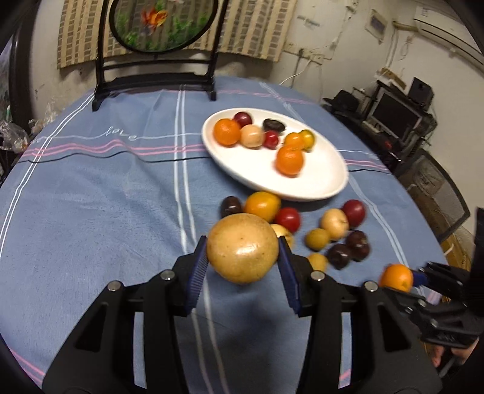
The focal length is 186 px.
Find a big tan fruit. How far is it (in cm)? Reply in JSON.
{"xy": [243, 247], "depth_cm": 10.0}
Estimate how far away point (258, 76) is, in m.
1.072
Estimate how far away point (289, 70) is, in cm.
106.5
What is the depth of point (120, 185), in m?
0.194
